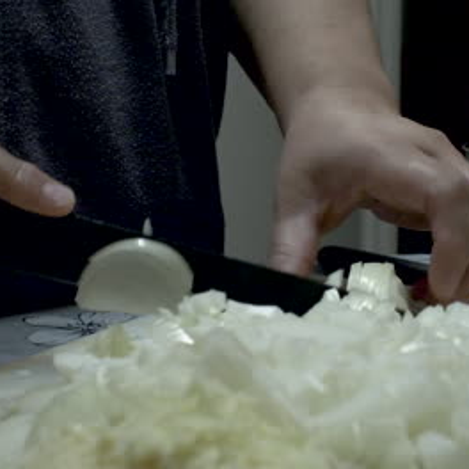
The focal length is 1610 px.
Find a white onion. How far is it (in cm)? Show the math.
Pixel: (134, 278)
Endpoints: (80, 285), (190, 270)
Size in the image = sqrt((190 - 80)^2 + (285 - 270)^2) = 111 px
Physical size: about 6.5 cm
Depth = focal length * physical size / size in the image = 1610 * 6.5 / 111 = 94.3 cm
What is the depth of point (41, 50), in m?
1.109
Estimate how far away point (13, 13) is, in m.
1.093
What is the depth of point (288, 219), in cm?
109.4
